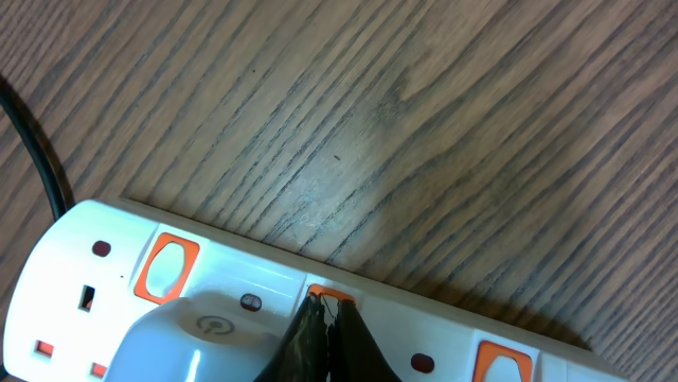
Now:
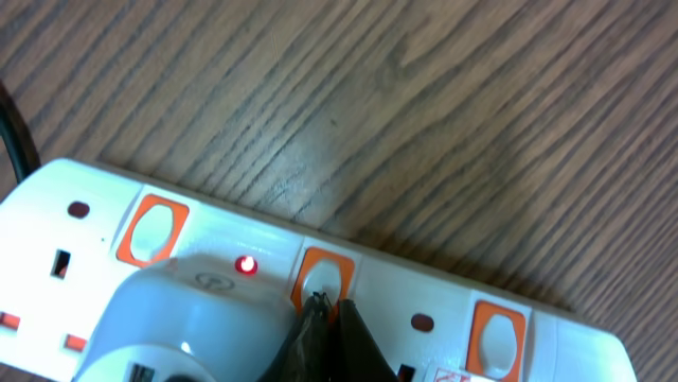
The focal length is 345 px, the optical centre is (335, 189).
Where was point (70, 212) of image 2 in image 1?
[94, 251]
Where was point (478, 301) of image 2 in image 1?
[481, 342]
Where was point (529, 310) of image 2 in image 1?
[536, 352]
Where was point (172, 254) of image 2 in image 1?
[183, 291]
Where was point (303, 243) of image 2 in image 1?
[306, 280]
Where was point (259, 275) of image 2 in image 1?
[262, 312]
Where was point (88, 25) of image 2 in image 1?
[112, 73]
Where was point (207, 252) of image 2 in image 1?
[215, 289]
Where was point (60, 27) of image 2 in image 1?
[89, 76]
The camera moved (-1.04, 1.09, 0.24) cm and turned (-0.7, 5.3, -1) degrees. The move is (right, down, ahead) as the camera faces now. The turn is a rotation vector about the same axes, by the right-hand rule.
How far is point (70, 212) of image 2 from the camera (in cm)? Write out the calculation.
In image 1: (94, 251)
Lens distortion: small
Without the rotation = (94, 251) rotated by (0.7, -5.3, 1) degrees = (43, 246)
Shift in y = 246 - 212 = 34 px
Pixels from centre = 246 - 189 = 57 px
Depth = (focal length * move down - pixels from centre * move ahead) / shift = (345 * 1.09 - 57 * 0.24) / 34 = (376.05 - 13.68) / 34 = 362.37 / 34 = 10.7 cm
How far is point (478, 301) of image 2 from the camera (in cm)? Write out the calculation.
In image 1: (481, 342)
Lens distortion: small
Without the rotation = (481, 342) rotated by (0.7, -5.3, 1) degrees = (442, 334)
Shift in x = 442 - 478 = -36 px
Pixels from centre = 442 - 335 = 107 px
Depth = (focal length * move right - pixels from centre * move ahead) / shift = (345 * (-1.04) - 107 * 0.24) / (-36) = (-358.8 - 25.68) / (-36) = -384.48 / (-36) = 10.7 cm
